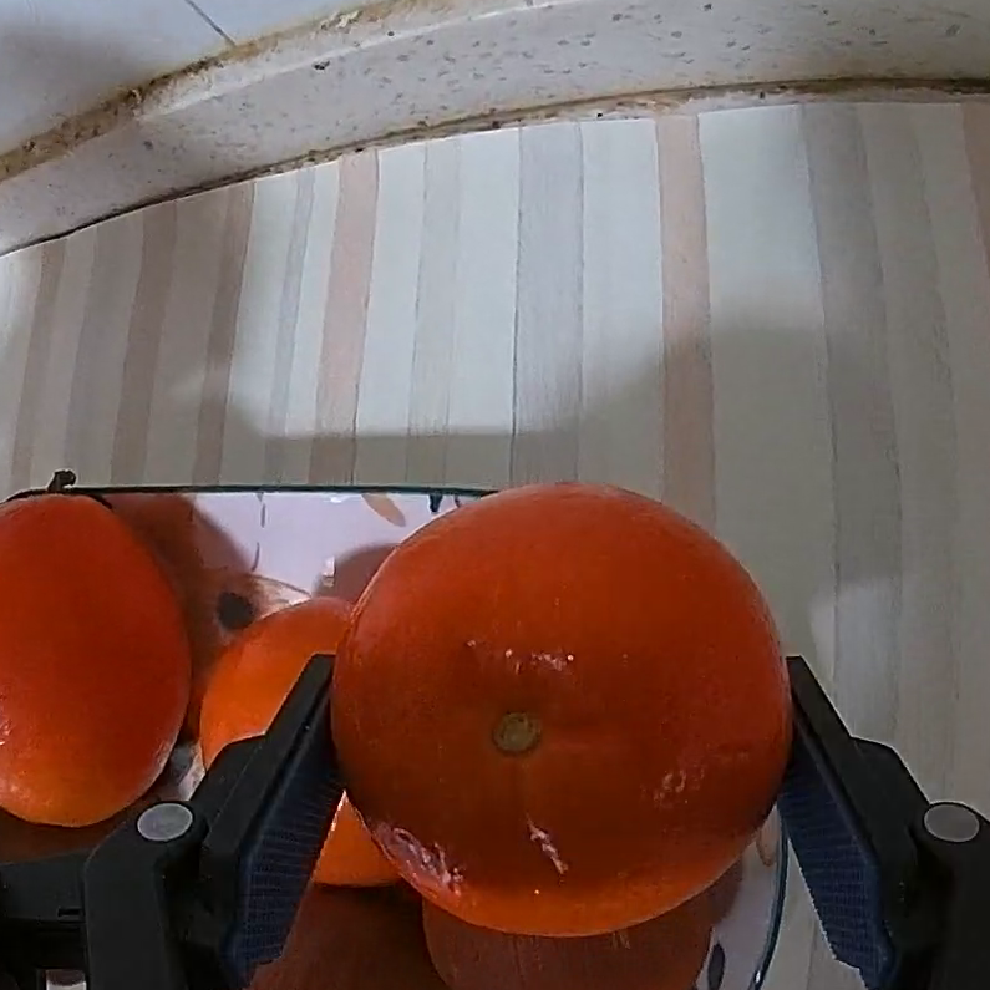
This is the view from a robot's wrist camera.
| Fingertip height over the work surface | 0.050 meters |
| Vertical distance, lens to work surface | 0.180 meters |
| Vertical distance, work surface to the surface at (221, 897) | 0.117 meters |
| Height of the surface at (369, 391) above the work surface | 0.000 meters |
